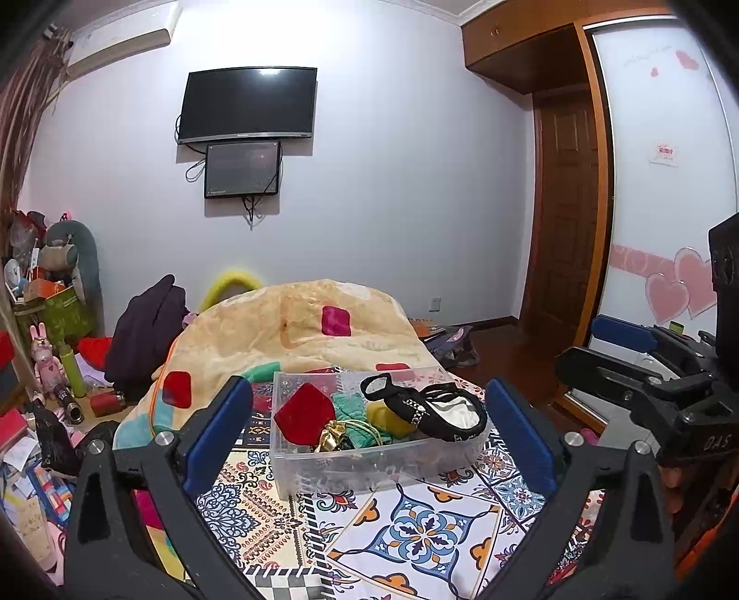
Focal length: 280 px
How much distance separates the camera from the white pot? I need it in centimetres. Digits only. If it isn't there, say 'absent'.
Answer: absent
